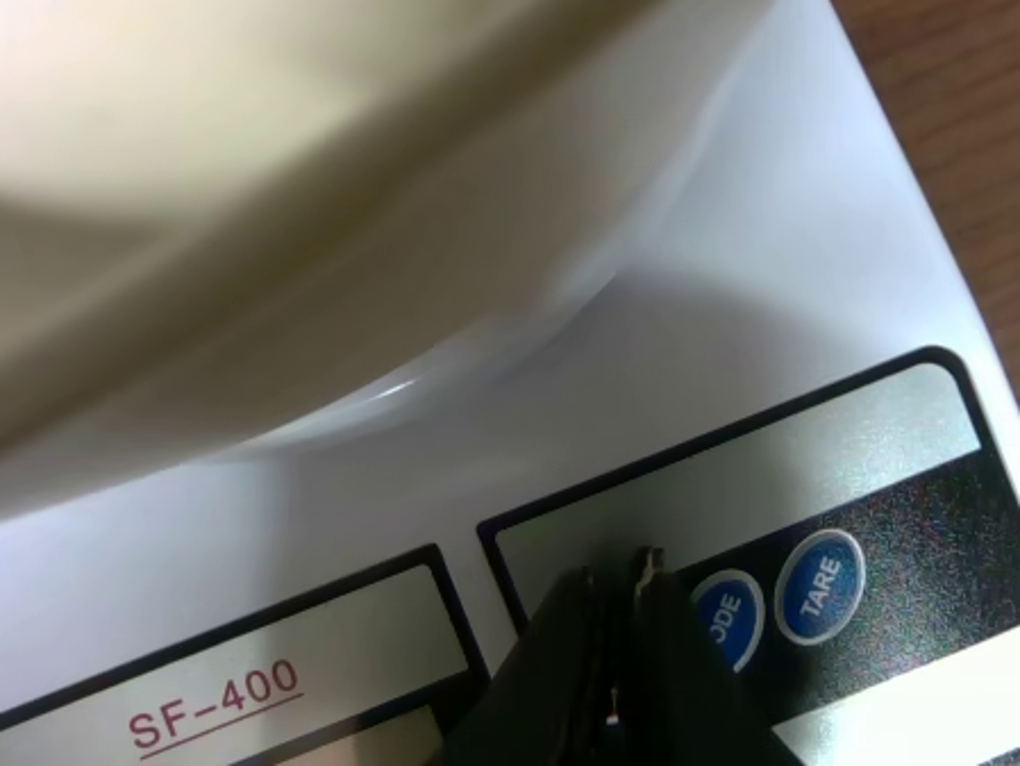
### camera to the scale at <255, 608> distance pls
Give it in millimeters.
Around 94 millimeters.

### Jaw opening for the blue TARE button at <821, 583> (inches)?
Around 0.4 inches.

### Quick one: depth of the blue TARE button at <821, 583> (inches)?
Around 3.8 inches.

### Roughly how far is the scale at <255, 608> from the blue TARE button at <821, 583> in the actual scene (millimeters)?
Around 73 millimeters.

